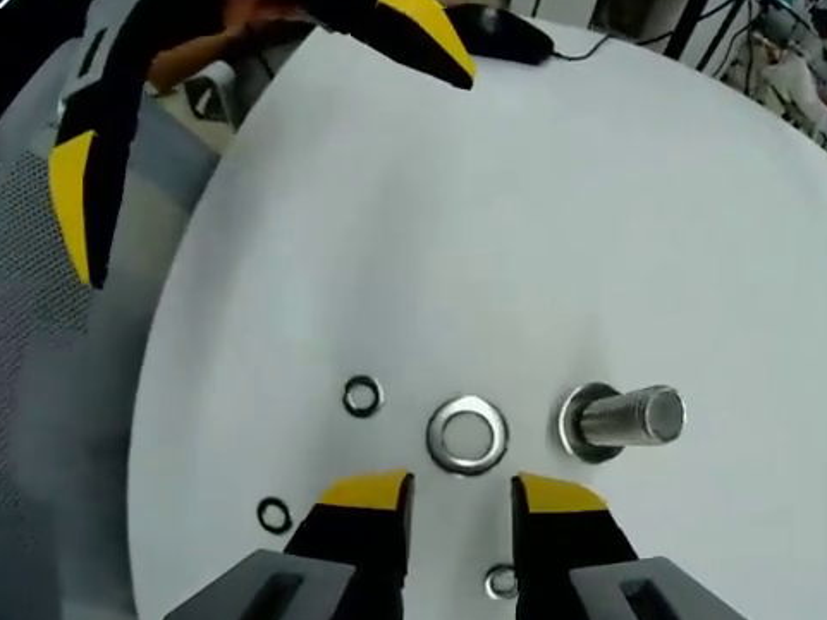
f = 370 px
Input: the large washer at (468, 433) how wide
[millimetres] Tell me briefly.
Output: Edge to edge, the large washer at (468, 433) spans 35 millimetres.
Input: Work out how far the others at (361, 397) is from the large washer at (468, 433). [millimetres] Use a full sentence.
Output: A string stretched from the others at (361, 397) to the large washer at (468, 433) would measure 50 millimetres.
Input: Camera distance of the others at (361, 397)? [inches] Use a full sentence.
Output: Relative to the camera, the others at (361, 397) sits at a depth of 6.2 inches.
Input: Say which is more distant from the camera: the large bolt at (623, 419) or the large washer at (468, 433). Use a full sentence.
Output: Between the large bolt at (623, 419) and the large washer at (468, 433), the one lying at greater depth is the large washer.
